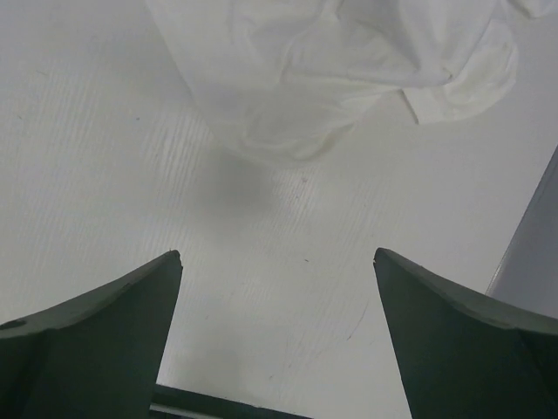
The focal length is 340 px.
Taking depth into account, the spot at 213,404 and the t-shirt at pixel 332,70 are 38cm apart.
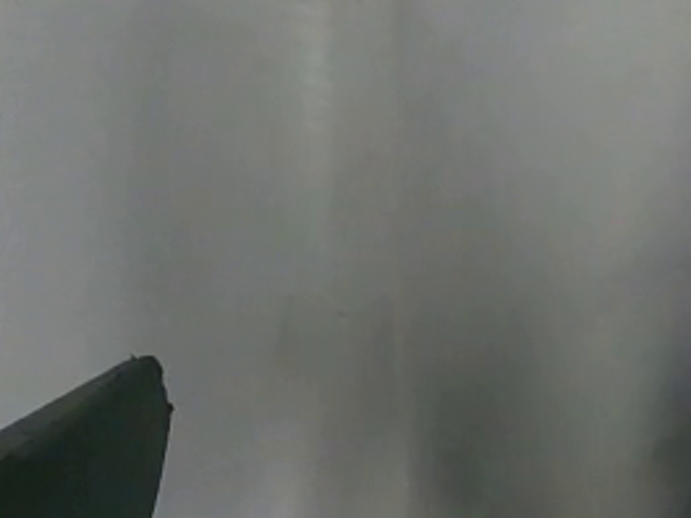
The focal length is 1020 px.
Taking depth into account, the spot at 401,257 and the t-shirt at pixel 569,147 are 4cm apart.
